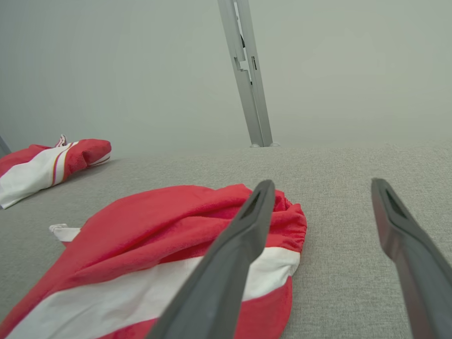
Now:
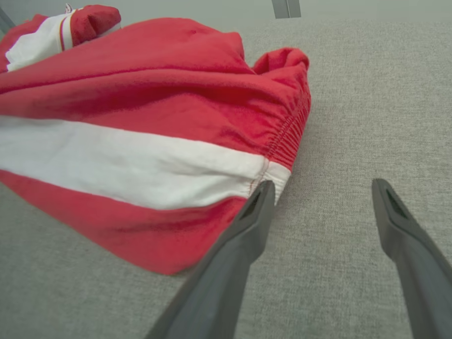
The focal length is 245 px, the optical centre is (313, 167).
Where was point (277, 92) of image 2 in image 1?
hidden
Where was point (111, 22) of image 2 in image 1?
[102, 153]
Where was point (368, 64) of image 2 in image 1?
[318, 202]
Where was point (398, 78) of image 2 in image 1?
[340, 216]
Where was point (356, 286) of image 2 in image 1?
out of view
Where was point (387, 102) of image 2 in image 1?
[332, 240]
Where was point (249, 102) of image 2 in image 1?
hidden
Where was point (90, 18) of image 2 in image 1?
[84, 153]
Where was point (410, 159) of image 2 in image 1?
[349, 295]
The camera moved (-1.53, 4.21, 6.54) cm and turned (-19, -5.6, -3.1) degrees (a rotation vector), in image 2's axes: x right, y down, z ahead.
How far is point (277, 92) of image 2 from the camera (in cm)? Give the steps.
Same point in image 1: hidden, so can't triangulate
Depth by eye ≈ 12.9 cm
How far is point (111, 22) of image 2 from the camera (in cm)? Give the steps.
Same point in image 1: (102, 153)
Lens distortion: too large to triangulate
Depth by eye ≈ 38.7 cm
